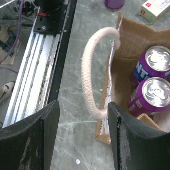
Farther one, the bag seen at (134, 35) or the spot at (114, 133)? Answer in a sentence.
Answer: Seen from the camera, of the bag seen at (134, 35) and the spot at (114, 133) the further one is the bag seen at (134, 35).
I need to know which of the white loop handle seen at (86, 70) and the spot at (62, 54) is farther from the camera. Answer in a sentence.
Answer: When the white loop handle seen at (86, 70) and the spot at (62, 54) are compared by camera distance, the farther is the spot at (62, 54).
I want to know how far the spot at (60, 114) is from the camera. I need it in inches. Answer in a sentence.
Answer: Relative to the camera, the spot at (60, 114) sits at a depth of 14.9 inches.
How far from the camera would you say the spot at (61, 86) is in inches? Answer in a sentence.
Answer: Measured from the camera, the spot at (61, 86) is 15.9 inches away.
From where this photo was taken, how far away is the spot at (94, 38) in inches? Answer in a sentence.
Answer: From where the picture was taken, the spot at (94, 38) is about 6.5 inches away.
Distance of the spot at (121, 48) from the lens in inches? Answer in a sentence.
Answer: The camera is separated from the spot at (121, 48) by 13.6 inches.
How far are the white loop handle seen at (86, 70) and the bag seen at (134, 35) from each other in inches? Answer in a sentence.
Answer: The straight-line distance between the white loop handle seen at (86, 70) and the bag seen at (134, 35) is 7.4 inches.
